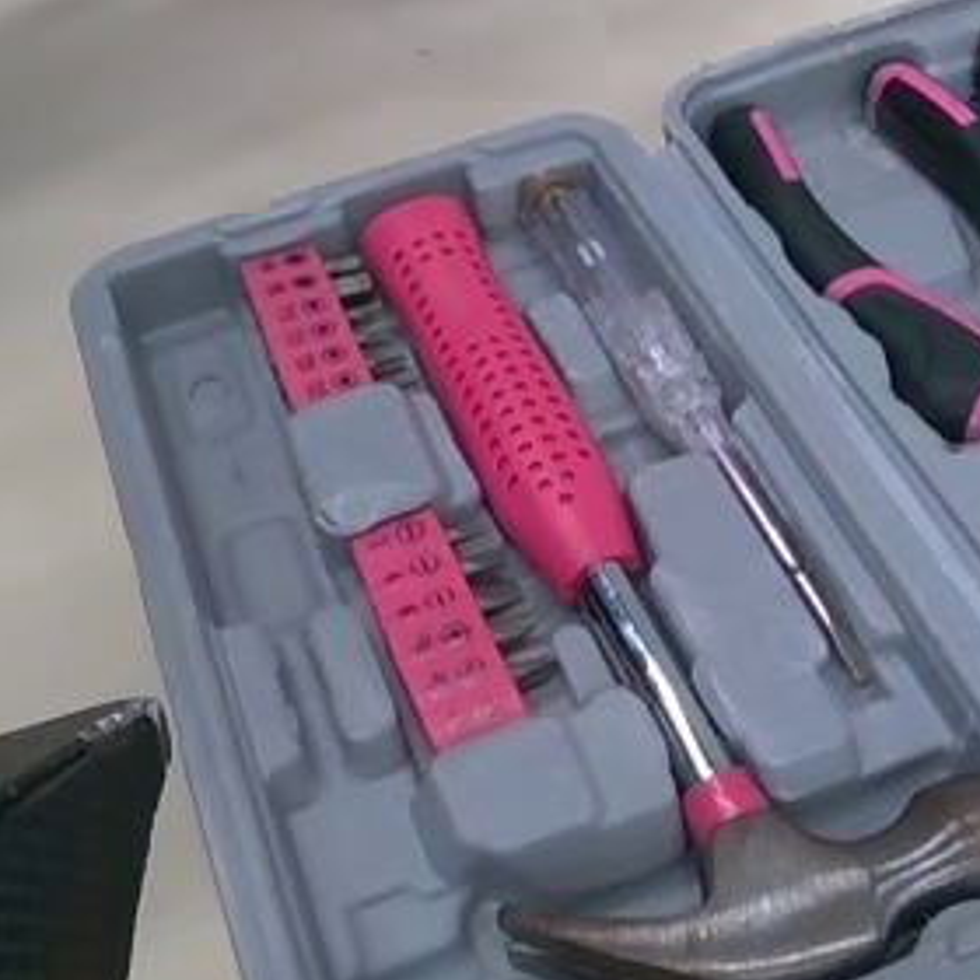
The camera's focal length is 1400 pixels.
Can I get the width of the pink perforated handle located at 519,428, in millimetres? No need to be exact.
approximately 22 mm
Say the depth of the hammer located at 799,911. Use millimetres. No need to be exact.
approximately 194 mm
